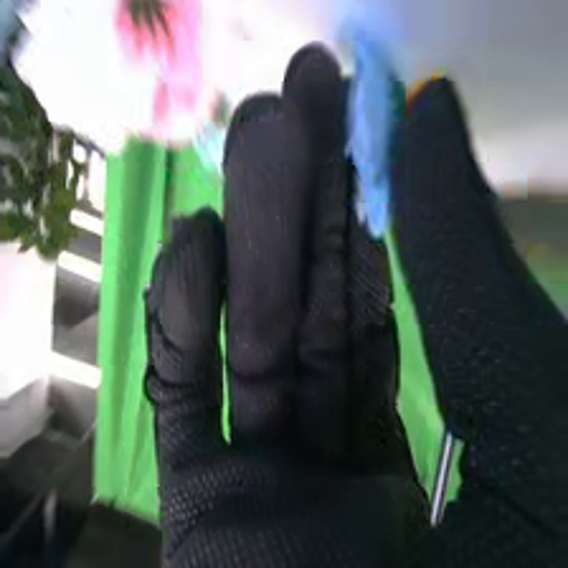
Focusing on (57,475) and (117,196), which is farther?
(57,475)

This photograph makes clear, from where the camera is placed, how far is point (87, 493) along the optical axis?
2.460m

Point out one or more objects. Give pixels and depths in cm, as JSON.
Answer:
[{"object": "thin shiny rod", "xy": [442, 475], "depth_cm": 44.8}]

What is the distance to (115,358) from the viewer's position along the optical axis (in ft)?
4.141

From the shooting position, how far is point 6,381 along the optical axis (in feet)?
8.468

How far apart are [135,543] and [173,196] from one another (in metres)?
1.821

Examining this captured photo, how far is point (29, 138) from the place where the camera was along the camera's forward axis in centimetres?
224.3

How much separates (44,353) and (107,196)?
2622mm

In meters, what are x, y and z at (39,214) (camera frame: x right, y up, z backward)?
(-2.064, 0.318, -2.367)

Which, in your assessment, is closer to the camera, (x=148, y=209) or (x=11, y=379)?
(x=148, y=209)

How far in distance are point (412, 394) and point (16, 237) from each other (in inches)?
116.46

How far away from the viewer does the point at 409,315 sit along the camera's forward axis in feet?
3.930

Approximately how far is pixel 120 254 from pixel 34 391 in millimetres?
2605

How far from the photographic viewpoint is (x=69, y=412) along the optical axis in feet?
9.927

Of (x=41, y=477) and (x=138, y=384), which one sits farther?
(x=41, y=477)

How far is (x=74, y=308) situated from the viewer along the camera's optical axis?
10.449 feet

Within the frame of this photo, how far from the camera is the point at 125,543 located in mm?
2221

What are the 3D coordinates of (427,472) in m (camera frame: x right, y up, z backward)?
(0.626, -0.478, -1.267)
